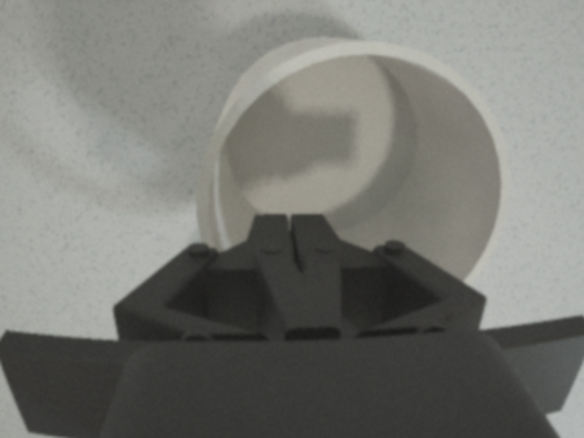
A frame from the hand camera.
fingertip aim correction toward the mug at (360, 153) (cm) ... right: 3, up: 1
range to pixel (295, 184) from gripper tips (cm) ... 7
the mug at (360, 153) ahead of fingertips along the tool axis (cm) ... 7
